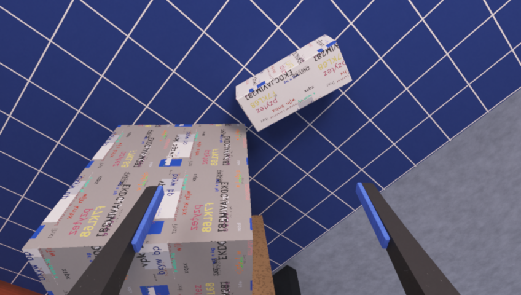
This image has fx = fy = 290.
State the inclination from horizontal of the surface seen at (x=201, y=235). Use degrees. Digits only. 90
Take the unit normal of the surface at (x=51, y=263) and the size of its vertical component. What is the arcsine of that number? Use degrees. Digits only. 90
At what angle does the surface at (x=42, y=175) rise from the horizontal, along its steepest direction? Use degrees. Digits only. 0
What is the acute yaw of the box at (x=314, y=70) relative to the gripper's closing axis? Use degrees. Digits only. 29
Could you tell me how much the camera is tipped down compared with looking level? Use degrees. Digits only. 59
